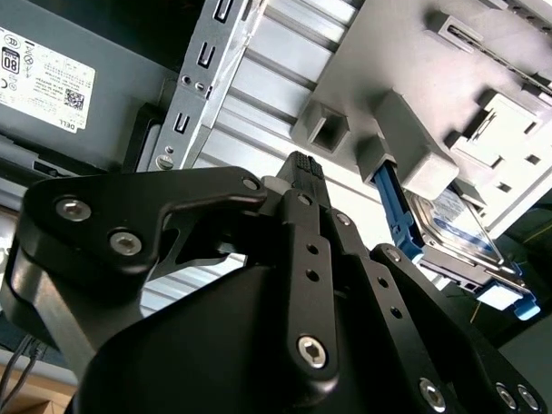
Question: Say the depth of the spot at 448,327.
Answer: 9.7 cm

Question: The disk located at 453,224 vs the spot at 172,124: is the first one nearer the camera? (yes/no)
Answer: No

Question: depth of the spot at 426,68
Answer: 32.4 cm

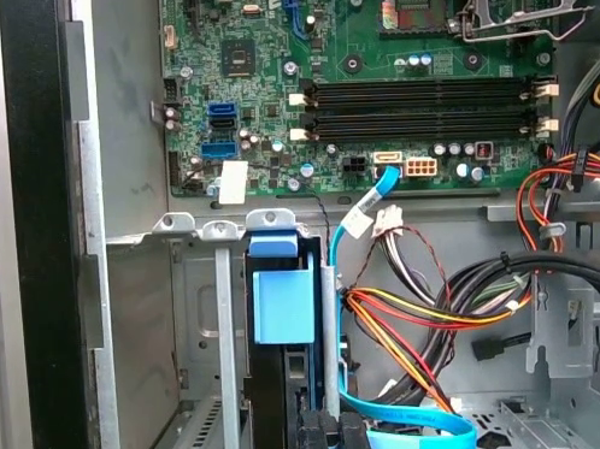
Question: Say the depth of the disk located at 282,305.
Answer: 16.7 cm

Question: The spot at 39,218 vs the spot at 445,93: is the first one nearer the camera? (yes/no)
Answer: Yes

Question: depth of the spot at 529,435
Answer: 26.6 cm

